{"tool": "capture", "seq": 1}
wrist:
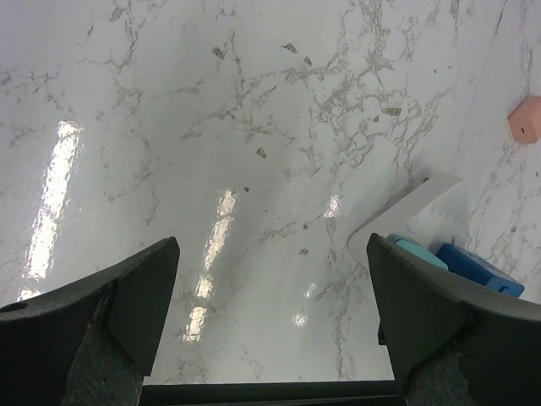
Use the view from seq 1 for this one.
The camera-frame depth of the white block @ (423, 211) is 324 mm.
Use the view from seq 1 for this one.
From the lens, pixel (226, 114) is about 266 mm away.
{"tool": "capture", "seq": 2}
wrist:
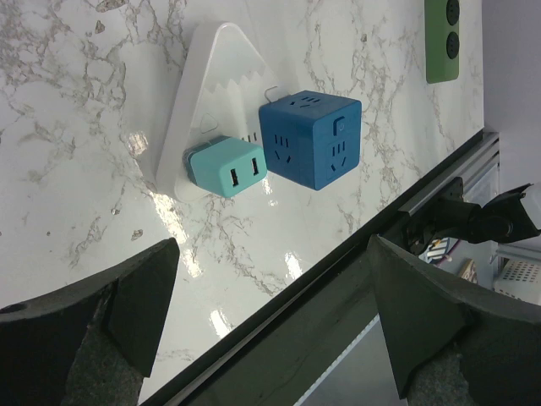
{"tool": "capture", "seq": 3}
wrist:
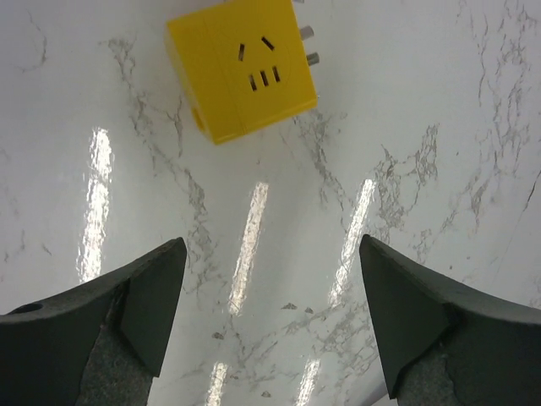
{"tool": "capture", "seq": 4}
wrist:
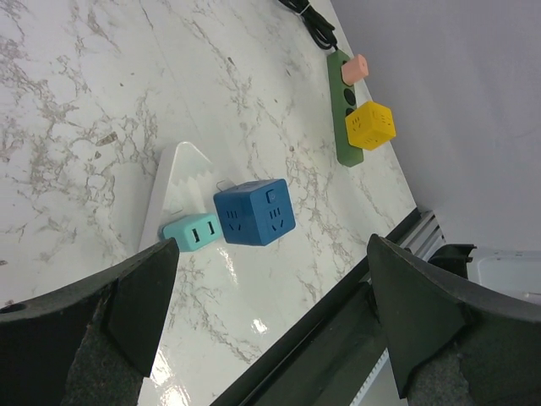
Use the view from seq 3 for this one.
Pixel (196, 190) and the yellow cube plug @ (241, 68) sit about 96 mm from each other.
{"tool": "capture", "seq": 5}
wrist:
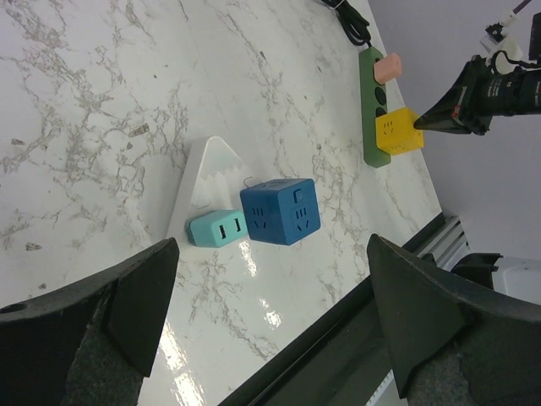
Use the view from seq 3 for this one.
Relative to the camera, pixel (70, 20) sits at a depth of 175 mm.
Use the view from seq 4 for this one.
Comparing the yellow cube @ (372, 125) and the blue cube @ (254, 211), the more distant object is the yellow cube.
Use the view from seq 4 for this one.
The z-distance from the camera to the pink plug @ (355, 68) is 628 mm.
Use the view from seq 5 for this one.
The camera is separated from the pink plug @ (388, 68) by 612 mm.
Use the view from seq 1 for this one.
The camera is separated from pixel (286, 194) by 301 mm.
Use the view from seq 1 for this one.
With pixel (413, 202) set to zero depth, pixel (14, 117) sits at -127 mm.
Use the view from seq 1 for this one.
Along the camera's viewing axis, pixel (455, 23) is 349 mm out.
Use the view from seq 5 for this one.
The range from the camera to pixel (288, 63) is 526 mm.
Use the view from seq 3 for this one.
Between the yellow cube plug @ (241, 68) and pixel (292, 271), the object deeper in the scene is pixel (292, 271).
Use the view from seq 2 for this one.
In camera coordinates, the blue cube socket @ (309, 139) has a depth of 240 mm.
